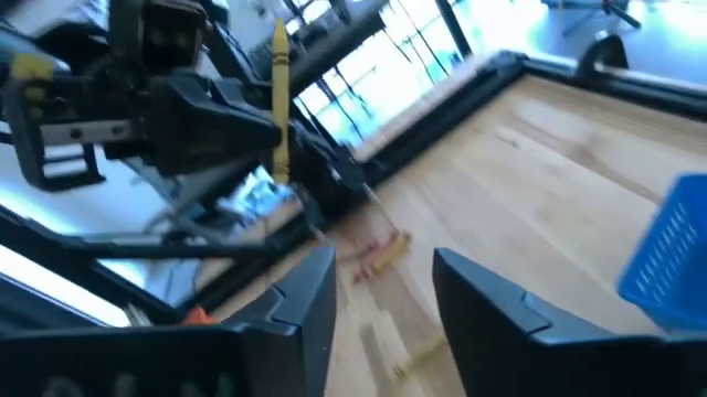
Operator: Sideways adjustment for the blue basket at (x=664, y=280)?
Robot: Right by 8.2 in.
Operator: Sideways adjustment for the yellow crayon at (x=281, y=44)?
Robot: Left by 2.2 in.
Operator: If the hand keeps moving straight where it points, how far until the fingertips are level with the blue basket?
Robot: 4.8 in.
Operator: Along the approach direction, how far must the gripper still advance to reach the yellow crayon at (x=281, y=44)?
Robot: 5.0 in.
